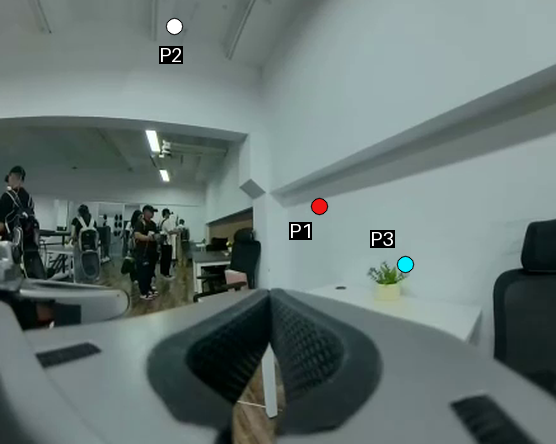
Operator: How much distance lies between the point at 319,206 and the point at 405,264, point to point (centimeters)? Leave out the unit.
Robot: 74
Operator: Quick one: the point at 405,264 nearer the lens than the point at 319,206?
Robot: yes
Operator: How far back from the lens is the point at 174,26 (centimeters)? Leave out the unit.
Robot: 131
